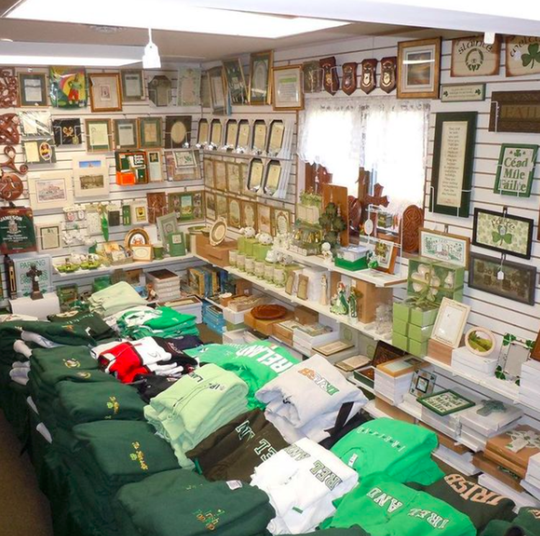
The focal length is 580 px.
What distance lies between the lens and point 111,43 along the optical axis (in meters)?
4.70

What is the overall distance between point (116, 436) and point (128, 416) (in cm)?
26

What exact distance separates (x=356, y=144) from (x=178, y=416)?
9.50ft

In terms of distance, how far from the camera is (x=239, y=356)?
308 centimetres

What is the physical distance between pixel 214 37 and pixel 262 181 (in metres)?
1.66

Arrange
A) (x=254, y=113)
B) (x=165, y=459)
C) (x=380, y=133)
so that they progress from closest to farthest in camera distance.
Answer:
(x=165, y=459) < (x=380, y=133) < (x=254, y=113)

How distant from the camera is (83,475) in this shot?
267 cm

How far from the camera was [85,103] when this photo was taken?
607 centimetres

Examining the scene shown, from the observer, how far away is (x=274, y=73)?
17.5 ft

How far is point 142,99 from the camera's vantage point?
6398mm

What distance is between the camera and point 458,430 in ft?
12.1

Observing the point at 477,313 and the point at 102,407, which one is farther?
the point at 477,313

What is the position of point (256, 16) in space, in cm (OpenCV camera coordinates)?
(-6, -109, 251)

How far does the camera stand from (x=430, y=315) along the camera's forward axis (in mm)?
3855

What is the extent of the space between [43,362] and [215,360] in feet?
3.08

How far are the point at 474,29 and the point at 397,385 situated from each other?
284 cm

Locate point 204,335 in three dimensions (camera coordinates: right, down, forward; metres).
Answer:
(-0.72, 0.74, 6.39)

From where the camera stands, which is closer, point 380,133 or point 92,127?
point 380,133

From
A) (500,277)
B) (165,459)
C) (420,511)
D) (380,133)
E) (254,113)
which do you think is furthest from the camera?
(254,113)

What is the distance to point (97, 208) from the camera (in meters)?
6.34

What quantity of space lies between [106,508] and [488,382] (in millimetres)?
2284

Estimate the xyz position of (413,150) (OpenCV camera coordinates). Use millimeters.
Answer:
(1042, -849, 4211)

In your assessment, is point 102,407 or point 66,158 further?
point 66,158
